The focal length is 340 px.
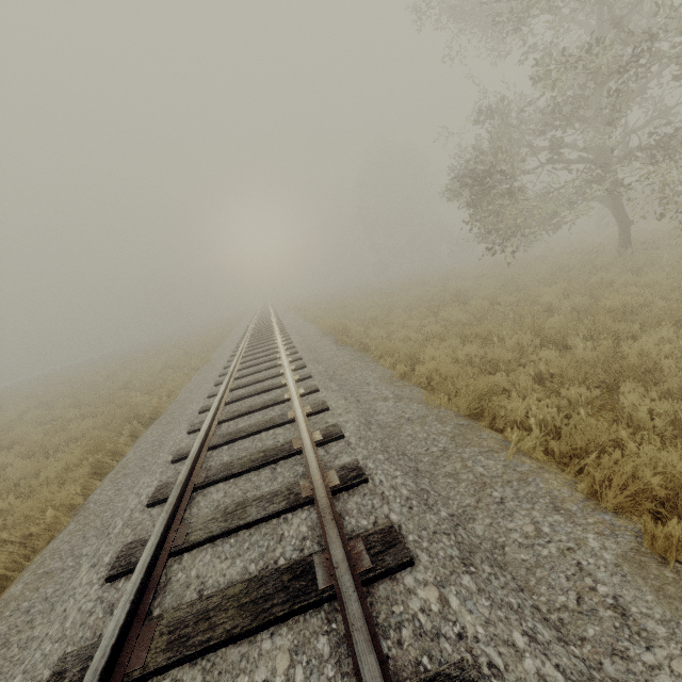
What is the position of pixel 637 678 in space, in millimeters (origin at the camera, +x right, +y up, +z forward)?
(1432, -1628, 1646)

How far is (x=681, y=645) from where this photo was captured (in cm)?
172

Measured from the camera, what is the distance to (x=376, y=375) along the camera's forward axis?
7168 mm

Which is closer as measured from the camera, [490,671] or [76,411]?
[490,671]

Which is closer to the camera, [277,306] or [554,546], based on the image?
[554,546]

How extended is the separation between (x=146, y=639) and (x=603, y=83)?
15.7 m

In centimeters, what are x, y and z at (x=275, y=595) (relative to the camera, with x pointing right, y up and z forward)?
(-46, -177, 238)

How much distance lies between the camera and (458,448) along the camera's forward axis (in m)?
3.87

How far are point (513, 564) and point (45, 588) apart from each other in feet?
14.3

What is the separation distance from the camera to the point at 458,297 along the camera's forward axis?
1367 cm

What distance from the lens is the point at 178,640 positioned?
2.24m

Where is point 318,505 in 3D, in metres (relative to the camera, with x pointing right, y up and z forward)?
(-0.21, -1.53, 3.16)

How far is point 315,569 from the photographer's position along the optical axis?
8.16ft

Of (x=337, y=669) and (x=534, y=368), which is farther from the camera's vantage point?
(x=534, y=368)

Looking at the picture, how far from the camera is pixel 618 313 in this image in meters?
7.38

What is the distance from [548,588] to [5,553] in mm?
5897

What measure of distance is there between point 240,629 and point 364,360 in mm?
6752

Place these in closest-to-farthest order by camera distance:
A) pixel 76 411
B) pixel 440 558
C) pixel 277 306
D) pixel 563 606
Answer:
pixel 563 606, pixel 440 558, pixel 76 411, pixel 277 306

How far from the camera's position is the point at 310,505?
3.32 metres

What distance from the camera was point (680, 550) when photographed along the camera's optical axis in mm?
2203

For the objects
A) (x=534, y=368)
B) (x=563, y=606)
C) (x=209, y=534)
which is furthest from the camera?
(x=534, y=368)

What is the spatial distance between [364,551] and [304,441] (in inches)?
69.5

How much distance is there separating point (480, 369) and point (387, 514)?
4090mm
